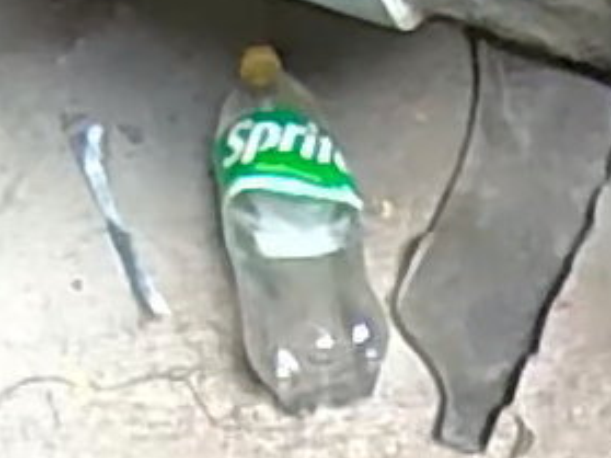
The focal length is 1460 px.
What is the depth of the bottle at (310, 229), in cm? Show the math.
Opposite edges: (259, 45), (328, 409)
Actual span ≈ 26.9 cm
Span in pixels = √((328 − 259)² + (409 − 45)²) = 370 px
Depth = focal length × actual span ÷ span in pixels = 1460 × 26.9 ÷ 370 = 106.1 cm
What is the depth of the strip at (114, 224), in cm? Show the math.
Opposite edges: (82, 119), (153, 319)
Actual span ≈ 16.3 cm
Span in pixels = √((153 − 82)² + (319 − 119)²) = 212 px
Depth = focal length × actual span ÷ span in pixels = 1460 × 16.3 ÷ 212 = 112.3 cm
